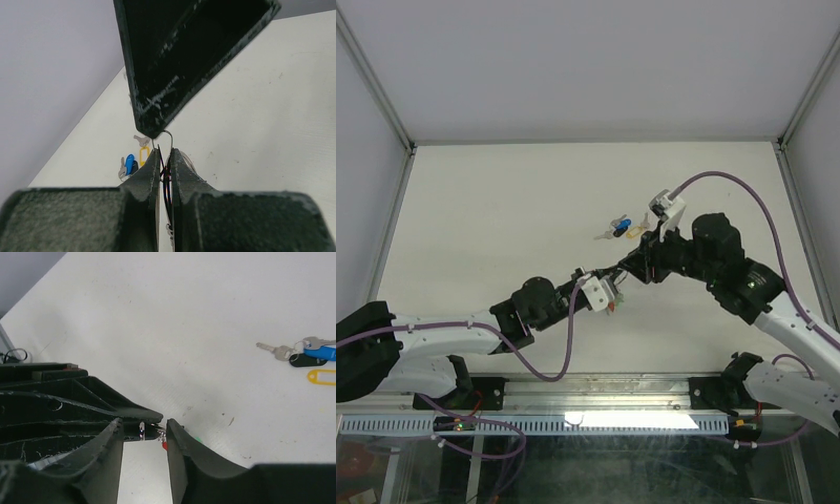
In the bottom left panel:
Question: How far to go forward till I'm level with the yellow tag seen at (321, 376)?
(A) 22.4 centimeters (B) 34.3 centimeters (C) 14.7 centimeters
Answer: (C)

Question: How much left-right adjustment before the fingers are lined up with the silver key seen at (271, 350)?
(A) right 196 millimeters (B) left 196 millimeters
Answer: (A)

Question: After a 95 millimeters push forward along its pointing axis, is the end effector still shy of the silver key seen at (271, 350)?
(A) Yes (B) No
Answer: (A)

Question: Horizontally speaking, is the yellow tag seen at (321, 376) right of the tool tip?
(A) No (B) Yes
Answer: (B)

